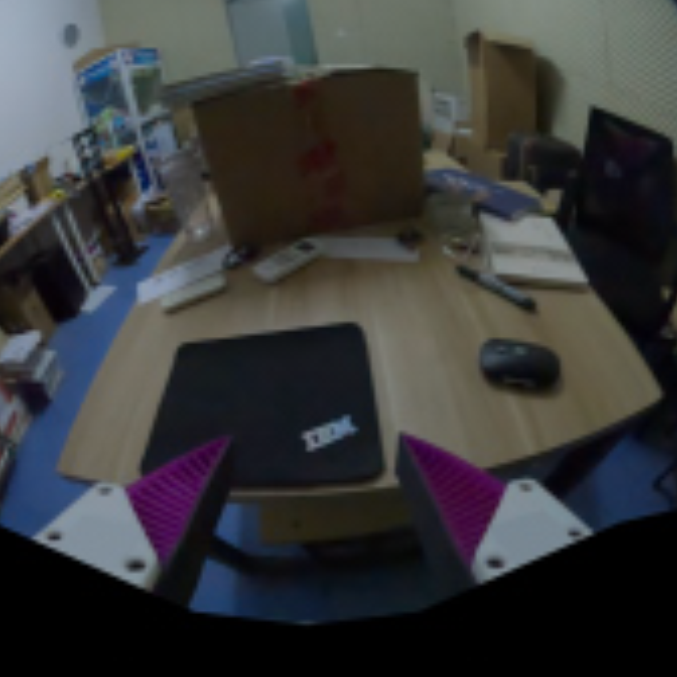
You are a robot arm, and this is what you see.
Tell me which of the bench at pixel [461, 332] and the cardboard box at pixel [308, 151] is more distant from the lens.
The cardboard box
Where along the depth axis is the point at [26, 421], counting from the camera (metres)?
1.188 m
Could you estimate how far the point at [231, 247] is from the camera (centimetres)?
68.4 cm
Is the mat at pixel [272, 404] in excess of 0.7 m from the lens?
No
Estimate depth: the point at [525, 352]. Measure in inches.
13.9 in
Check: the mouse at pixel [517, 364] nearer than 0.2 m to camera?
No
